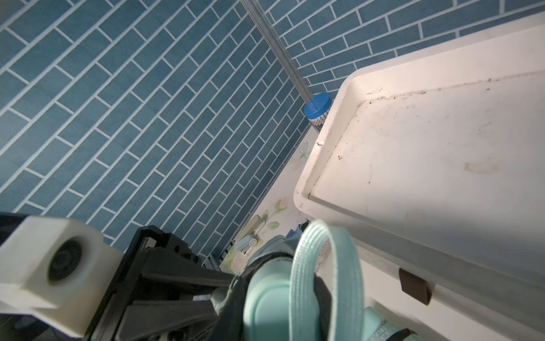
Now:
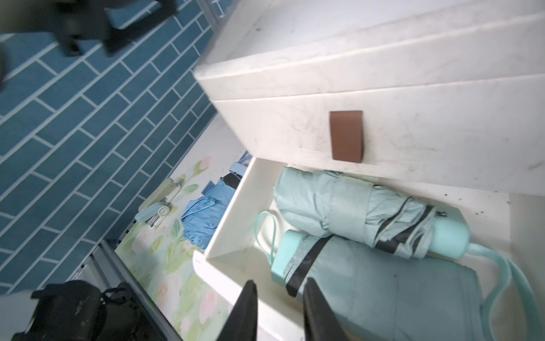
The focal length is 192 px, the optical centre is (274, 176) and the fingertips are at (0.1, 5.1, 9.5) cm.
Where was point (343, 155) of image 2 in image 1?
[412, 293]
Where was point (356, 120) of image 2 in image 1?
[421, 284]
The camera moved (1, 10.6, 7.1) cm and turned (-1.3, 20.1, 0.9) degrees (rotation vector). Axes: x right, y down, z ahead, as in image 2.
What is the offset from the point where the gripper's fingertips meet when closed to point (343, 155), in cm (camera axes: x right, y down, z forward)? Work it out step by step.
Match in image 1: (412, 293)
Lens distortion: small, but non-square pixels can throw off triangulation
Estimated depth ≈ 13.5 cm
Right of the camera = (x − centre x) × depth / focal length = (343 − 274) × 13.5 / 192 = 4.9 cm
Down from the camera = (y − centre y) × depth / focal length = (155 − 176) × 13.5 / 192 = -1.5 cm
From the fingertips = (right, down, depth) − fingertips = (4.9, -1.5, 13.5) − (0.1, 5.1, 9.5) = (4.8, -6.6, 4.0) cm
Between the fingers? no
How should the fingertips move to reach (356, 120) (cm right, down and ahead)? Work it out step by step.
Match in image 1: (421, 284)
Lens distortion: small, but non-square pixels can throw off triangulation
Estimated depth ≈ 11.4 cm
Right of the camera ≈ 4.8 cm
Down from the camera ≈ -3.1 cm
From the fingertips = (right, down, depth) − fingertips = (4.8, -3.1, 11.4) − (0.1, 5.1, 9.5) = (4.7, -8.2, 1.9) cm
Between the fingers? no
